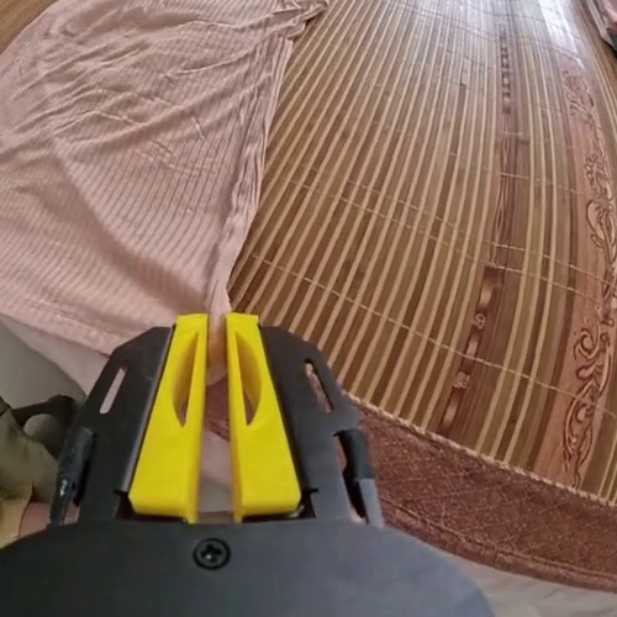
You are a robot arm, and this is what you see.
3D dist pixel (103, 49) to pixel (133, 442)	0.48 metres.
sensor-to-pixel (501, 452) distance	0.21 metres.
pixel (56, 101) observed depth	0.28 metres.
